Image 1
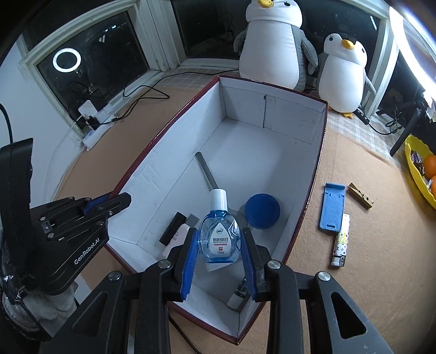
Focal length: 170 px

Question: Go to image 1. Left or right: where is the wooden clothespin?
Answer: right

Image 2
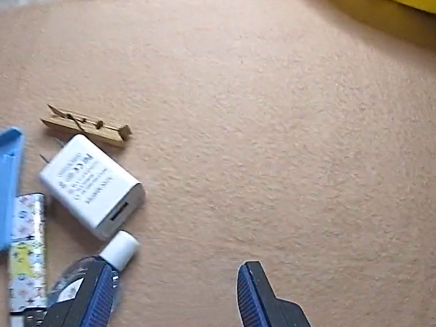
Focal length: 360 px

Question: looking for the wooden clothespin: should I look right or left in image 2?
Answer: left

